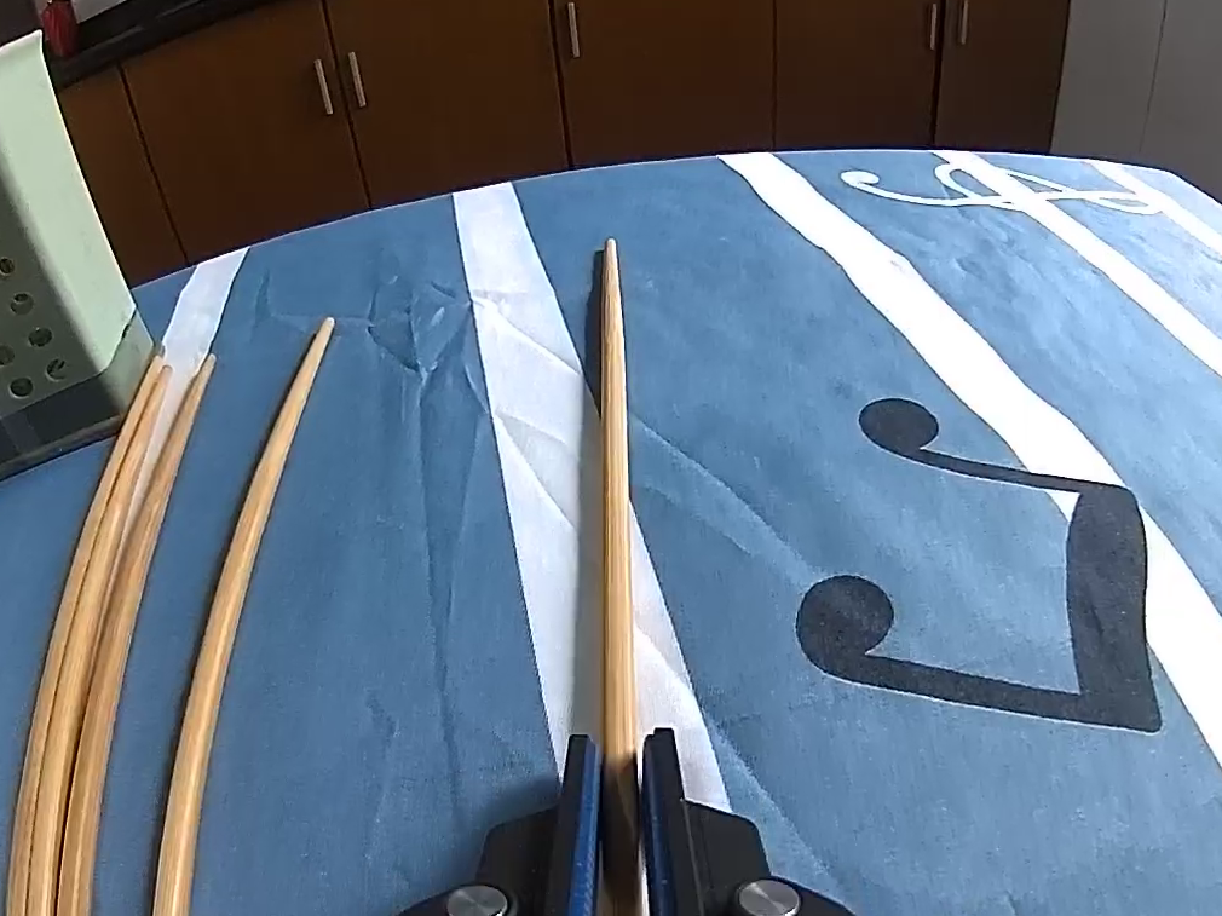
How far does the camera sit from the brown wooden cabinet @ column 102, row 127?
90.9 centimeters

